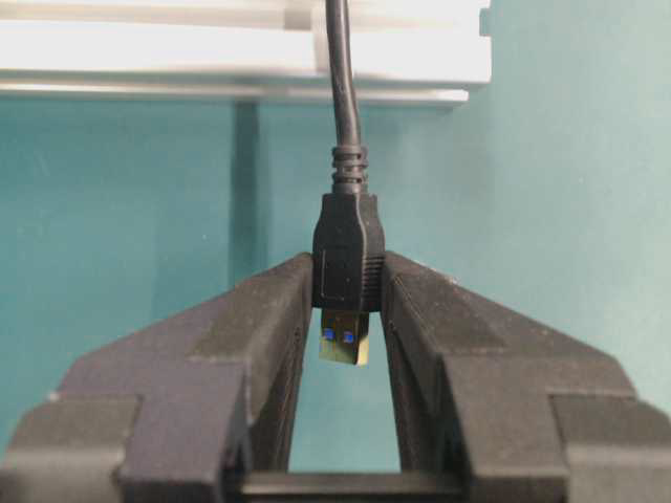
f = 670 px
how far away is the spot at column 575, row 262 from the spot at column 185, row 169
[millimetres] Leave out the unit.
116
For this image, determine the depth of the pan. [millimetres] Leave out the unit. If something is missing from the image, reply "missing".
missing
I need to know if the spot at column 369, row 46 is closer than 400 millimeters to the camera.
Yep
